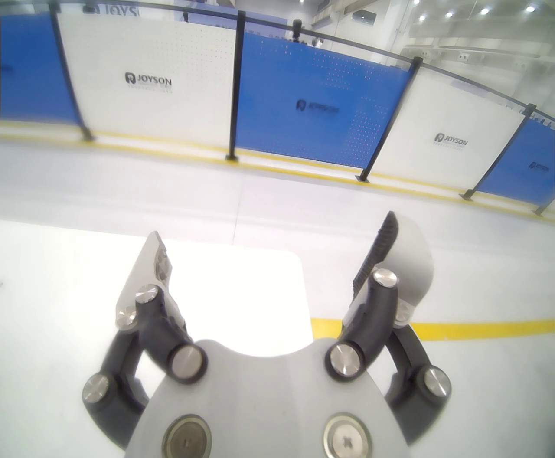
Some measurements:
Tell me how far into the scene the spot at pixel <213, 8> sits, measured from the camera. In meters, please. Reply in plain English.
The depth of the spot at pixel <213, 8> is 1.47 m.
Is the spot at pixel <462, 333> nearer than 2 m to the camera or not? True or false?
True
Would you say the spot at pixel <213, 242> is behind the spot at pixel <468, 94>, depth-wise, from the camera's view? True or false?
False
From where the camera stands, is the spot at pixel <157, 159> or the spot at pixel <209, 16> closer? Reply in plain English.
Of the spot at pixel <157, 159> and the spot at pixel <209, 16>, the camera is closer to the spot at pixel <209, 16>.
